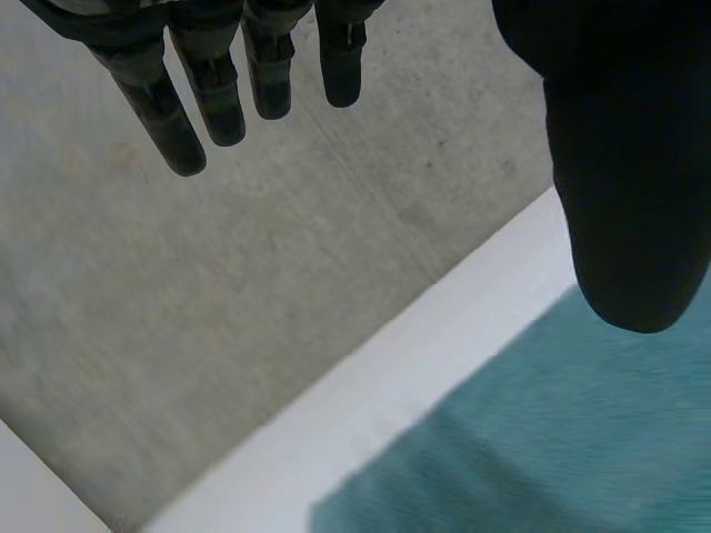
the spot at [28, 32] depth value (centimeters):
54.5
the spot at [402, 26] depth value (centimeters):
66.3
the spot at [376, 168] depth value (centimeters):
65.8
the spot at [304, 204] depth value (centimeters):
63.3
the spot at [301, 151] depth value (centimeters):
63.1
